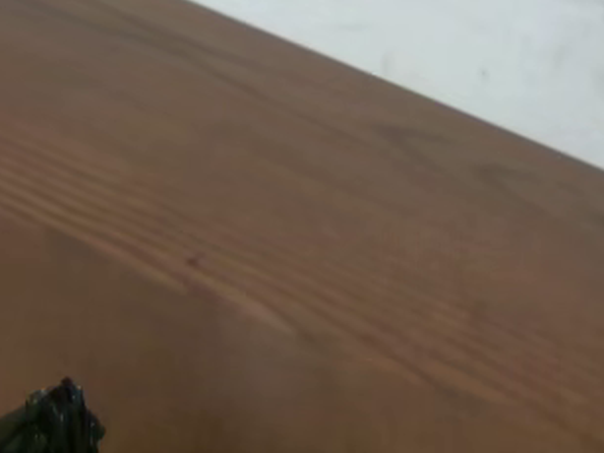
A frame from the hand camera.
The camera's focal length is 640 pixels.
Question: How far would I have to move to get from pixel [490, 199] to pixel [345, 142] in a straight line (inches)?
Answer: About 4.8 inches.

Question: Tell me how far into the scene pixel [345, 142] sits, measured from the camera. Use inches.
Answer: About 19.4 inches.

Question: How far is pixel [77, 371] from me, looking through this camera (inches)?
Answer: Somewhere near 11.1 inches.

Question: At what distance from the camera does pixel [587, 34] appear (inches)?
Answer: 20.6 inches from the camera.

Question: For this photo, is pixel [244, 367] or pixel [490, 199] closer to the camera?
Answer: Pixel [244, 367] is in front.

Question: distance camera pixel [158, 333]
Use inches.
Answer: 12.1 inches, roughly.

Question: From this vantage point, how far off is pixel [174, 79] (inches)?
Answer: Looks like 19.4 inches.

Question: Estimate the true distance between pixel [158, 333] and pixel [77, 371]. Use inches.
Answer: Around 1.5 inches.

